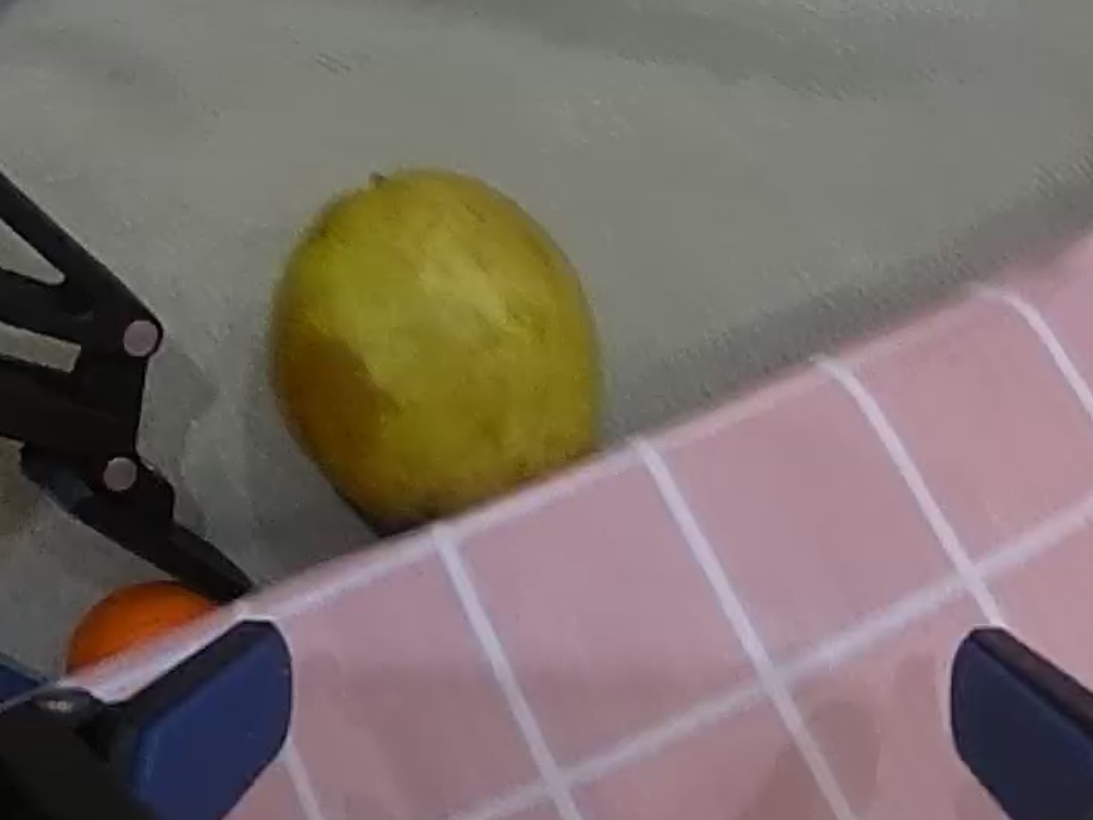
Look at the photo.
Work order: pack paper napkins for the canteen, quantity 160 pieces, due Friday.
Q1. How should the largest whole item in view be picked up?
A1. Close the gripper gently around its sides so that it doesn't get bruised.

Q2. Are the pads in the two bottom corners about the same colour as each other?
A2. Yes, they are

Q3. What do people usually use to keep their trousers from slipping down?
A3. A belt

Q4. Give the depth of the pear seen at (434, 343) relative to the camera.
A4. Measured from the camera, the pear seen at (434, 343) is 203 millimeters away.

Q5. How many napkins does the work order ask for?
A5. 160 pieces

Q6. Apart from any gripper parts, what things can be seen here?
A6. Yellow-green fruit, round orange item, pink checked material, grey surface

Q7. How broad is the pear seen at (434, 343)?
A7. The true width of the pear seen at (434, 343) is 62 millimeters.

